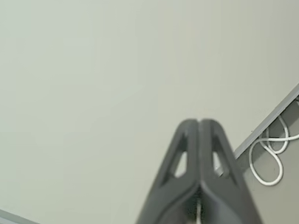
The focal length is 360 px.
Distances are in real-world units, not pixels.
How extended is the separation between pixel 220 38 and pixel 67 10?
27.6cm

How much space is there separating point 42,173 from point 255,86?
20.16 inches

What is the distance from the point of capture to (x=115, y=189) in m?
0.882

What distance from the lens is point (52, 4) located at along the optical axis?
641mm

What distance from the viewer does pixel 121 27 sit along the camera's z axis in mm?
660

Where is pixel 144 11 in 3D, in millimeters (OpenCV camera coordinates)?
(-9, -178, 644)

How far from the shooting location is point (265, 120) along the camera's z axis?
0.771 meters

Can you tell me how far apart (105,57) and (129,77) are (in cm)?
6.0

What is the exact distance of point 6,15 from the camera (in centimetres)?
65.4

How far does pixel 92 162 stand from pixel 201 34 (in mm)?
381

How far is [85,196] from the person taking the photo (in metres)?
0.895

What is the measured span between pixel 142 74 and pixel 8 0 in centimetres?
25.9

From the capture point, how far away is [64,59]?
697mm

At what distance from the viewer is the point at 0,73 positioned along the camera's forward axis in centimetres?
71.5

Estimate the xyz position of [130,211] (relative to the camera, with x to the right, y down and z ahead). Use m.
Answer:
(-0.048, 0.252, 0.925)

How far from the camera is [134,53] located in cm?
68.8

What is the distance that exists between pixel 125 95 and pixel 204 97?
6.31 inches

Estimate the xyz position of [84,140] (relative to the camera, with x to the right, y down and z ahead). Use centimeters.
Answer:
(-13.8, 6.1, 80.0)
